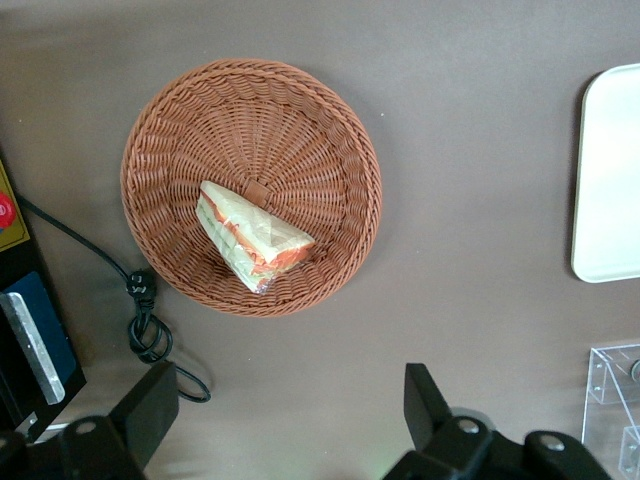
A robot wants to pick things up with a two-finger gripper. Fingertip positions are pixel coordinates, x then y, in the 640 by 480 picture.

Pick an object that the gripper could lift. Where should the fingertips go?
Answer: [[128, 307], [165, 305]]

